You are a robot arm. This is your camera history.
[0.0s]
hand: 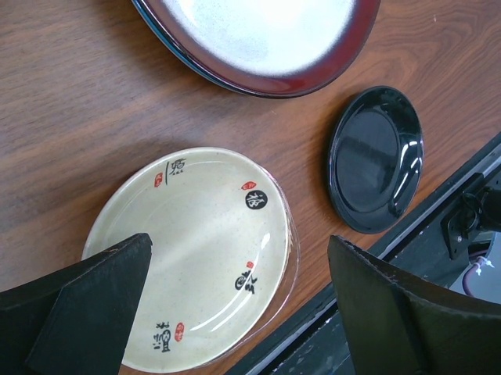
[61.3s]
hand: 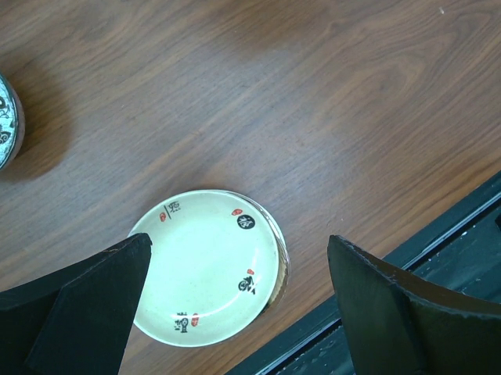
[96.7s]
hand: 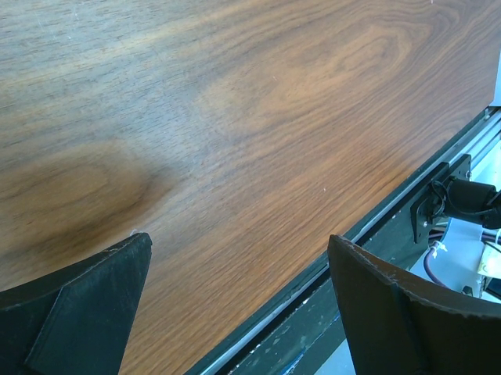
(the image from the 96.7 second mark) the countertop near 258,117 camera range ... 9.0 inches
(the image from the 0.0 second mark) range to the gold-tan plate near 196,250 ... 8.5 inches
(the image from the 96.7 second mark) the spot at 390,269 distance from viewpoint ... 3.9 inches
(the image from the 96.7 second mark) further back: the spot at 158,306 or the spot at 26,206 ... The spot at 158,306
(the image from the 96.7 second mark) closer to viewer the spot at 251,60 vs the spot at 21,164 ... The spot at 21,164
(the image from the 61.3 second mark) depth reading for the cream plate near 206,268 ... 11.9 inches
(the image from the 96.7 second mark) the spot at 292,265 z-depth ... 11.7 inches
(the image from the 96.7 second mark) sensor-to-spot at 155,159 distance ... 7.3 inches
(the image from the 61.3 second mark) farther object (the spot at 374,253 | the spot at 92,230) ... The spot at 374,253
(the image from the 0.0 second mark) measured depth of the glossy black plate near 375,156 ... 12.9 inches
